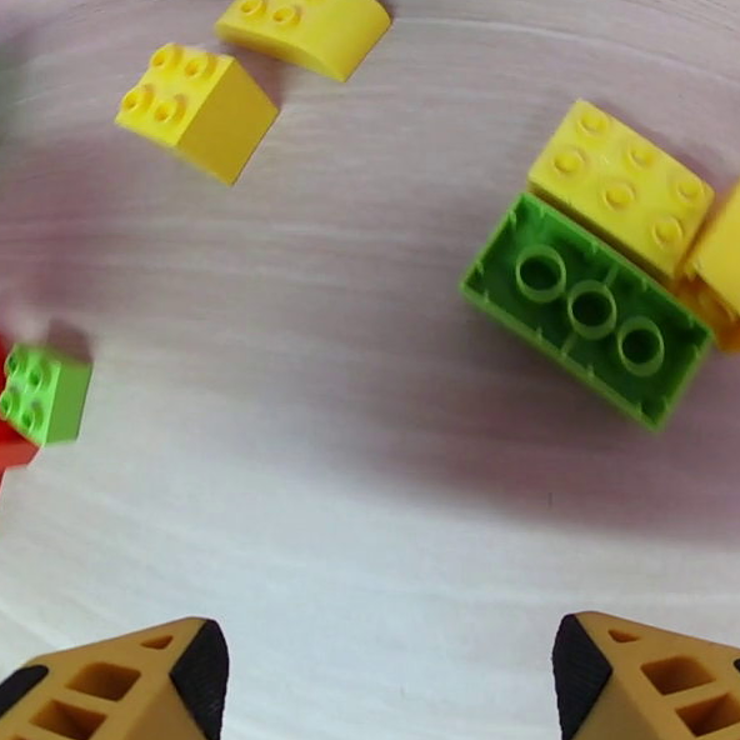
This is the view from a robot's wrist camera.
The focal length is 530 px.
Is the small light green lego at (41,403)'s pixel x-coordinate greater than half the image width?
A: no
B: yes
A: no
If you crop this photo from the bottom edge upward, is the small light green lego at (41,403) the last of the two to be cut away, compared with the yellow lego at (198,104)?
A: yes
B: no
B: no
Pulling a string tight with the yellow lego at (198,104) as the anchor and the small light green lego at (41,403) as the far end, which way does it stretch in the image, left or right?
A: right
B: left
B: left
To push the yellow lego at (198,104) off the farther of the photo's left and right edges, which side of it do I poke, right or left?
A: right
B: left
B: left
